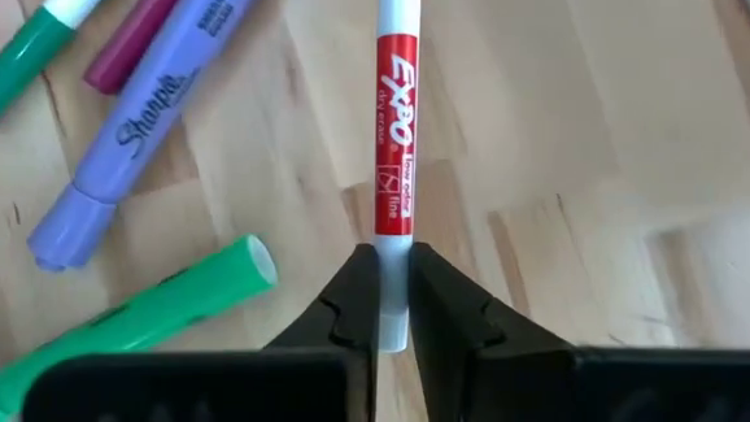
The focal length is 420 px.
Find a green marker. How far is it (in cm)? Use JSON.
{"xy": [43, 37], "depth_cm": 13.8}
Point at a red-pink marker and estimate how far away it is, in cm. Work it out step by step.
Position in the image: (109, 70)
Edges: (132, 8), (160, 27)
Size in pixels = √((160 − 132)² + (27 − 8)²) = 34 px
Actual size ≈ 1.1 cm
Depth = focal length × actual size / size in pixels = 420 × 1.1 / 34 = 13.6 cm
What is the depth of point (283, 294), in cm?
14.5
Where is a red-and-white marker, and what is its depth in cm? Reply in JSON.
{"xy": [389, 43], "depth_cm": 9.5}
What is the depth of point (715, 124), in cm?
13.8
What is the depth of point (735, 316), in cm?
13.8
